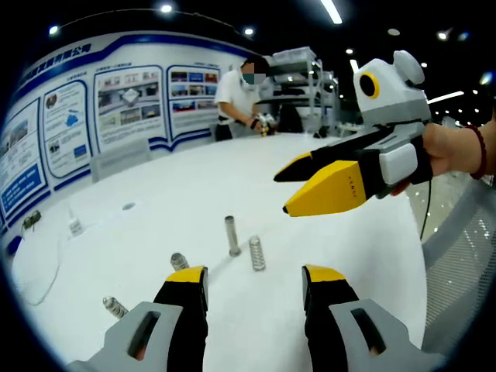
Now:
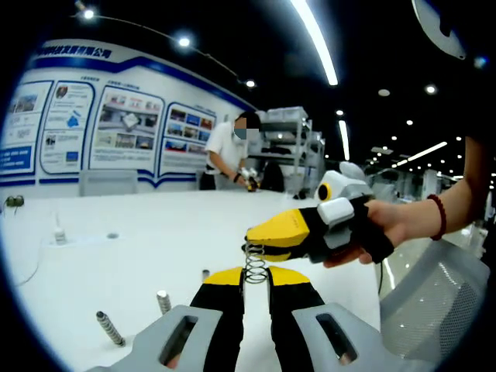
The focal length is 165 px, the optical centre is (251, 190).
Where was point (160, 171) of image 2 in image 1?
[173, 134]
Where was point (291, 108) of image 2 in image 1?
[298, 49]
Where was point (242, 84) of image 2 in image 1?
[241, 34]
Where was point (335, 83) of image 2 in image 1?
[340, 21]
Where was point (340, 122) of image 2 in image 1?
[351, 61]
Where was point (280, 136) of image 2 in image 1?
[290, 78]
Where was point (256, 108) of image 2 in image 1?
[260, 54]
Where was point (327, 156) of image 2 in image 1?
[342, 96]
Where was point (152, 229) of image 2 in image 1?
[168, 189]
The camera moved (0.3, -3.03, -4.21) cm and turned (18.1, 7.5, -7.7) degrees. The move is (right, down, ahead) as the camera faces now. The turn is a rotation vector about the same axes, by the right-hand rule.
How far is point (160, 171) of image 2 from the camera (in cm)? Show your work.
Same point in image 1: (173, 134)
Lens distortion: too large to triangulate
Estimated depth ≈ 205.6 cm
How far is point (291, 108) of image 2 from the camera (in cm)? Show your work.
Same point in image 1: (298, 49)
Lens distortion: too large to triangulate
Estimated depth ≈ 230.9 cm
